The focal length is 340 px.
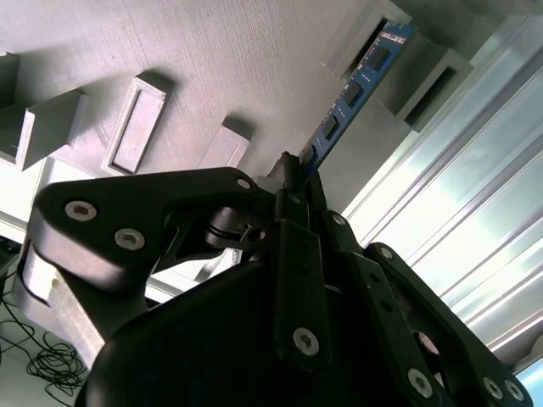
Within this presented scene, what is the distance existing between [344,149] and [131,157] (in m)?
0.117

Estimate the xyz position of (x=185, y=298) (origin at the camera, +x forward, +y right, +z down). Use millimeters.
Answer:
(70, -18, 20)

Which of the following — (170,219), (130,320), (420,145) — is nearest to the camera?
(130,320)

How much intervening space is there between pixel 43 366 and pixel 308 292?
193.6 cm

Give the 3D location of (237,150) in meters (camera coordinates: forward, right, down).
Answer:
(0.177, -0.017, -0.027)

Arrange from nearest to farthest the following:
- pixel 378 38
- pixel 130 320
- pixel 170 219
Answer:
pixel 130 320 < pixel 170 219 < pixel 378 38

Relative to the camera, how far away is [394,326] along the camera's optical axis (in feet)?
0.256

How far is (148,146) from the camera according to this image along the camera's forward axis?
0.621 feet

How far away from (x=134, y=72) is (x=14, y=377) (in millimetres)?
1984

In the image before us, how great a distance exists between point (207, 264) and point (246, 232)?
144 millimetres

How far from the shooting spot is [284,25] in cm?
15.7

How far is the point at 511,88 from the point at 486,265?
124mm

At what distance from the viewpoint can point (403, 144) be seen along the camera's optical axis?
19.1 centimetres

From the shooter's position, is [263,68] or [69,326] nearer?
[69,326]

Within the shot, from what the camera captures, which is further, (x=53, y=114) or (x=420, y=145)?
(x=420, y=145)

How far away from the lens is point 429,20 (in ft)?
0.506

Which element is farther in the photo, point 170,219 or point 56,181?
point 56,181

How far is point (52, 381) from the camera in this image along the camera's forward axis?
61.89 inches

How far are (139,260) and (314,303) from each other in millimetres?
39

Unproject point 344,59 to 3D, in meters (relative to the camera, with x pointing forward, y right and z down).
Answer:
(0.144, 0.032, -0.061)

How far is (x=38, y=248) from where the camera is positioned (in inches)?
2.73

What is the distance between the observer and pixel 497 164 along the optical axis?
0.196m

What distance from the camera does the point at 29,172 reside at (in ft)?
0.686
